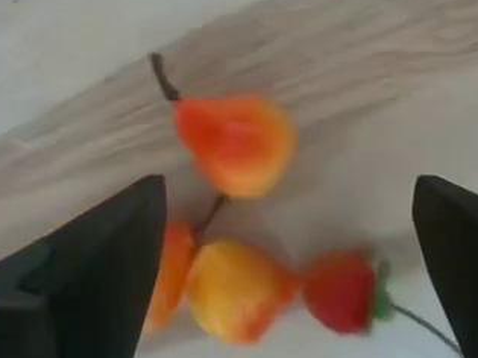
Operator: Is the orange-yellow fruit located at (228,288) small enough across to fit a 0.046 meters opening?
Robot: Yes
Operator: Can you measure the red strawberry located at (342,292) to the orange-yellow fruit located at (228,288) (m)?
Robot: About 0.036 meters
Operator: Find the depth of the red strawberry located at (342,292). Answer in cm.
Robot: About 15.1 centimeters
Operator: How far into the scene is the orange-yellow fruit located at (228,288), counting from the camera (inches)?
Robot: About 5.6 inches
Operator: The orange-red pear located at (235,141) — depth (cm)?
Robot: About 13.8 centimeters
